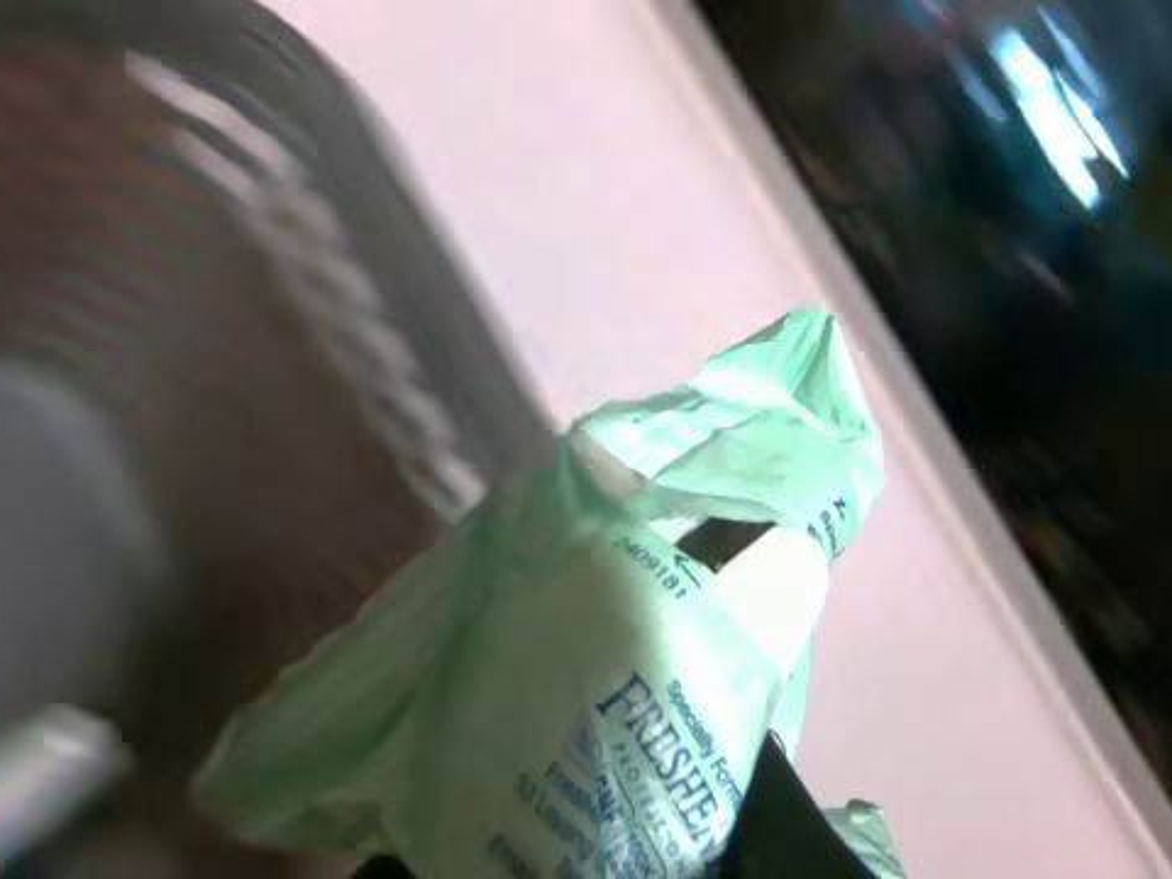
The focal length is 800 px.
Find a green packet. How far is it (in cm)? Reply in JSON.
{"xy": [511, 733], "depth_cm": 6.6}
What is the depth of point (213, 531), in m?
0.431
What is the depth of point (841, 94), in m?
1.260
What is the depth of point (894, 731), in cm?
57.8
